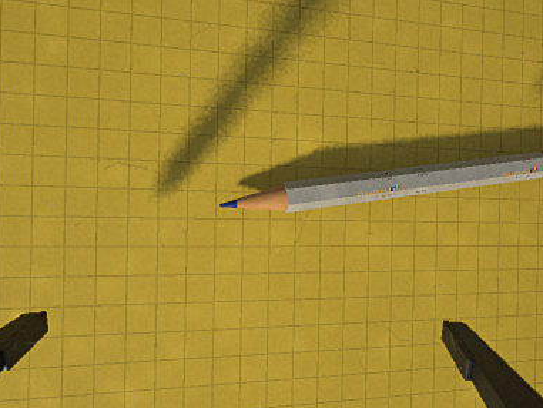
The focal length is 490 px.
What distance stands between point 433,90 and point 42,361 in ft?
0.467

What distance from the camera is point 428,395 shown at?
157 millimetres

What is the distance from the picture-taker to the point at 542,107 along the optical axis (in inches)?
6.60

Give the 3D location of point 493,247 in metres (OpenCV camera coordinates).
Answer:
(0.077, 0.015, 0.163)

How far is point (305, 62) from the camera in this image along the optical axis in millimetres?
149

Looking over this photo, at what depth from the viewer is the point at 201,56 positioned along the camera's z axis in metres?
0.142

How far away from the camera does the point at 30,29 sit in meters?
0.132

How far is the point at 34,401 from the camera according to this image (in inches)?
5.19

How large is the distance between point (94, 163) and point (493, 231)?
0.129 meters

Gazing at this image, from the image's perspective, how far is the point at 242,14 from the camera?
0.144m

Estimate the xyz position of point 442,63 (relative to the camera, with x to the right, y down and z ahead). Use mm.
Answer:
(57, -47, 159)

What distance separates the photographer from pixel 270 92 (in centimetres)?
14.6

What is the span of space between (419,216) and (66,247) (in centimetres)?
10.7

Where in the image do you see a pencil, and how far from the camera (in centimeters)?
(408, 181), 14.7 centimeters
